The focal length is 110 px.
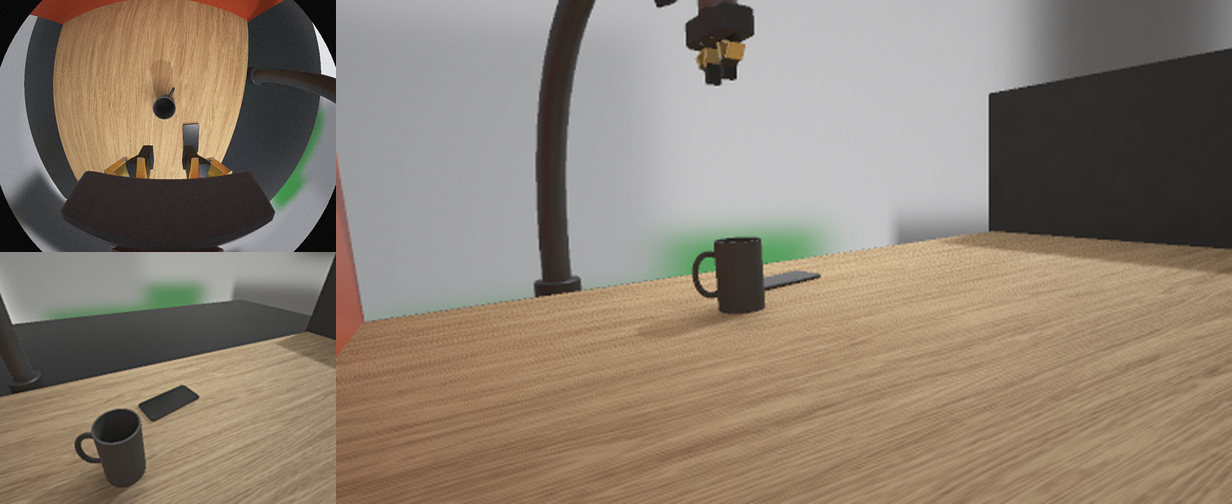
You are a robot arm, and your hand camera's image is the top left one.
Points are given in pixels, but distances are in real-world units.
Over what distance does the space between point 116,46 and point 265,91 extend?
180.0cm

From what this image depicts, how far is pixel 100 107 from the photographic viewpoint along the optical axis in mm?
463

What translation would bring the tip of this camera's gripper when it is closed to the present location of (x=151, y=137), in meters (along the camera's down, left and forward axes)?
(0.021, 0.077, 0.387)

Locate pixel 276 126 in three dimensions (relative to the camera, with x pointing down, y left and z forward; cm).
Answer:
(1.4, -192.0, 127.5)

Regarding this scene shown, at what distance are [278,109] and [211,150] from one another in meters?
1.782

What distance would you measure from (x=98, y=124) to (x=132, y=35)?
0.452 meters

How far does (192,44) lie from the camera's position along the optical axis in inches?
14.07

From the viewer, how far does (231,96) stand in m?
0.427

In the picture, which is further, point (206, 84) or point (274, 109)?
point (274, 109)

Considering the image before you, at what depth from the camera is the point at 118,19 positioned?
1.004 ft

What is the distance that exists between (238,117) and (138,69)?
1.365 metres

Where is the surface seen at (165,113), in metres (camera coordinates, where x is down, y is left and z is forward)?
(-0.050, 0.009, 0.431)

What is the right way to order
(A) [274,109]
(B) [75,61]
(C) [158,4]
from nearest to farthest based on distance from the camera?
(C) [158,4]
(B) [75,61]
(A) [274,109]

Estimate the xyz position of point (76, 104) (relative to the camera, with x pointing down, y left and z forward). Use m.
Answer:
(-0.120, 0.506, 0.456)

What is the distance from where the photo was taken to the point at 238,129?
1.316m

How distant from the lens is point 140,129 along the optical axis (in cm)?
49.6

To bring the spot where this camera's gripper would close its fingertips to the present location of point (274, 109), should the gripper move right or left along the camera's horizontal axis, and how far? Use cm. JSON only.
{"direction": "right", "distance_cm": 172.0}

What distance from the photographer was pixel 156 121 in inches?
18.91

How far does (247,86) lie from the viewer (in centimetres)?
110.3

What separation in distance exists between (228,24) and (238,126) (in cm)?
130.2

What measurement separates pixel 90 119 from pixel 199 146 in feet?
1.897

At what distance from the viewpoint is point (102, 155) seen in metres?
0.565

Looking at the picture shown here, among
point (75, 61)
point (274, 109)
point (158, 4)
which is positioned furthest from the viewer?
point (274, 109)

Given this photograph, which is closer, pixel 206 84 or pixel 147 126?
pixel 206 84

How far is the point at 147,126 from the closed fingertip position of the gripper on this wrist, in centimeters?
38.1
